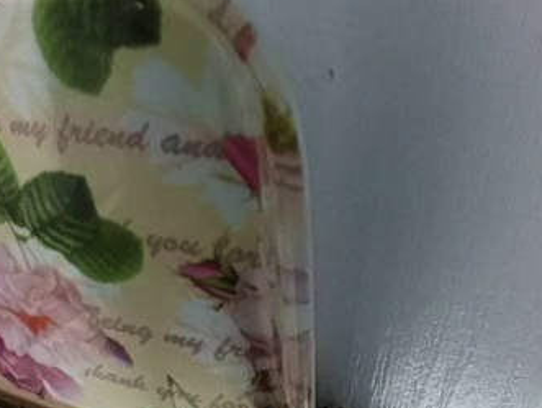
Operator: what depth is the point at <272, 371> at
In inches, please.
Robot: roughly 3.5in
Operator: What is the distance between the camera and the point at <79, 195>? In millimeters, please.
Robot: roughly 83mm
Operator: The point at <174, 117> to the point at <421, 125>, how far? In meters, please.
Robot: roughly 0.031m
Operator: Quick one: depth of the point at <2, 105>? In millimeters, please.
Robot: roughly 79mm
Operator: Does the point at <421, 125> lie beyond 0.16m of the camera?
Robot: nope
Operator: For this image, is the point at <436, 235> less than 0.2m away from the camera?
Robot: yep
